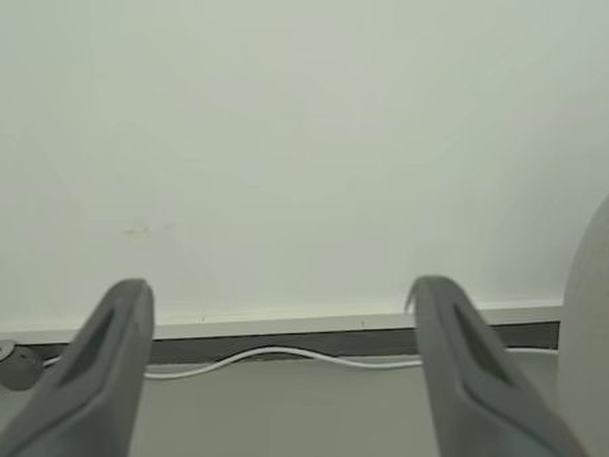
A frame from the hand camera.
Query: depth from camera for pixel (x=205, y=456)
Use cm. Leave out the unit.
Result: 68.0
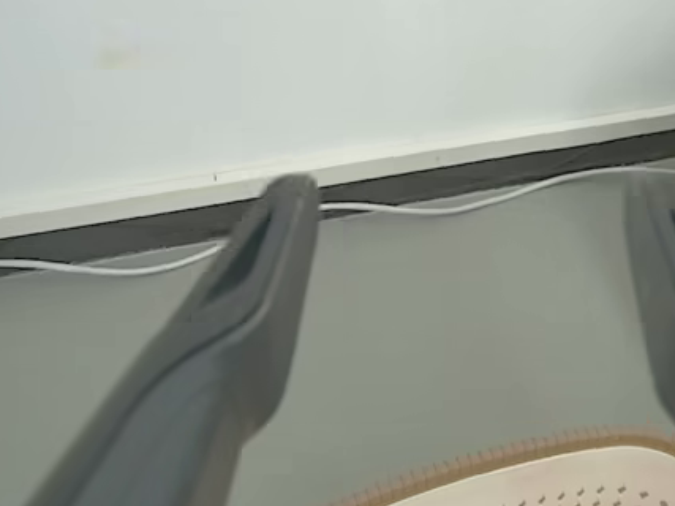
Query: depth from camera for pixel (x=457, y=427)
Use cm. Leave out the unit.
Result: 55.4
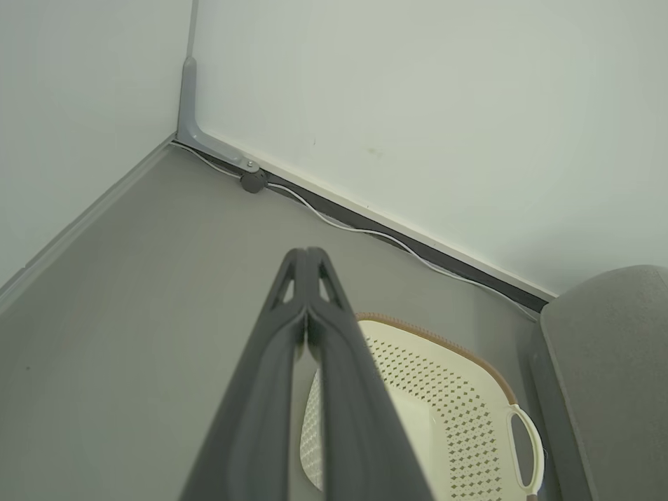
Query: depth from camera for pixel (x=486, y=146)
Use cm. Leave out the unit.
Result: 63.5
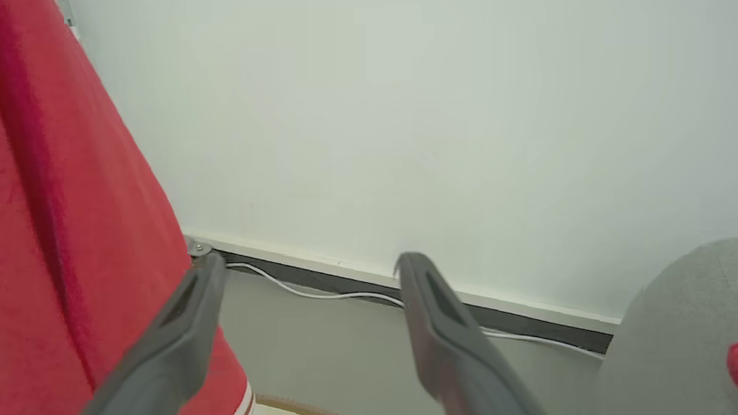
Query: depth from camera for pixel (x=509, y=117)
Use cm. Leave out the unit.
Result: 58.0
